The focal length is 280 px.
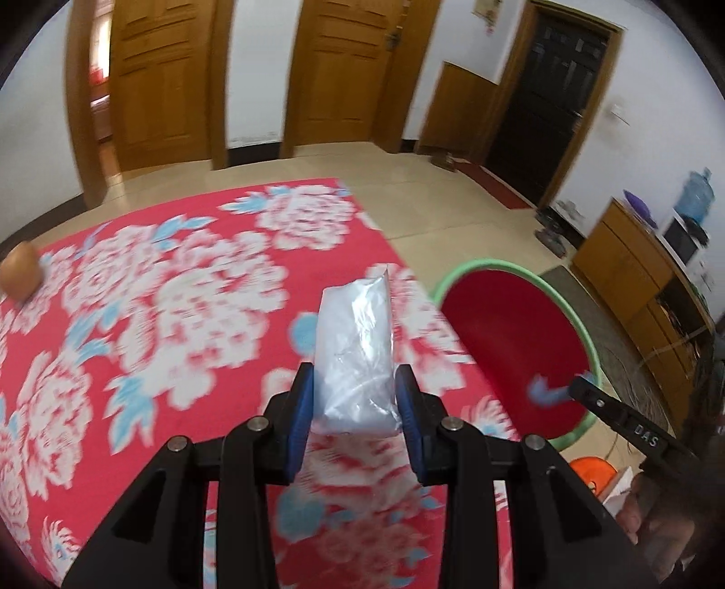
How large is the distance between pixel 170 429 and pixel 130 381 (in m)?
0.051

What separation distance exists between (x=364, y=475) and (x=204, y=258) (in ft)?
0.736

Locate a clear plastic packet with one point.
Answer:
(356, 335)

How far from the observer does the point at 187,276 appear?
215mm

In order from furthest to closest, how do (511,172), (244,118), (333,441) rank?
(511,172)
(244,118)
(333,441)

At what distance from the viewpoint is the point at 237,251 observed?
0.246m

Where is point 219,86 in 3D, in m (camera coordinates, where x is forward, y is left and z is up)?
(1.037, 0.757, 1.159)

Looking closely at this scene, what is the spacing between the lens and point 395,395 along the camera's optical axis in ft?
0.375

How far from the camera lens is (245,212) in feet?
0.945

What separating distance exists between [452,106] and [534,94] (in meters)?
0.854

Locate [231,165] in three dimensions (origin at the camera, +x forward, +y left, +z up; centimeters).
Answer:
(145.8, 79.5, 83.3)

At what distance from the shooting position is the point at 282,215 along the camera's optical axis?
29.4 centimetres

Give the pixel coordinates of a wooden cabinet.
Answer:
(635, 272)

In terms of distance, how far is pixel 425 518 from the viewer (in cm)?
12.9

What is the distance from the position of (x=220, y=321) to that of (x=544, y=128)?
2.741m

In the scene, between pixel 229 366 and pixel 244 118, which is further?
pixel 244 118

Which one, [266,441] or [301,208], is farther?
[301,208]

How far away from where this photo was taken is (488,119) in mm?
2017

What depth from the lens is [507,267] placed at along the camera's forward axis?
329mm
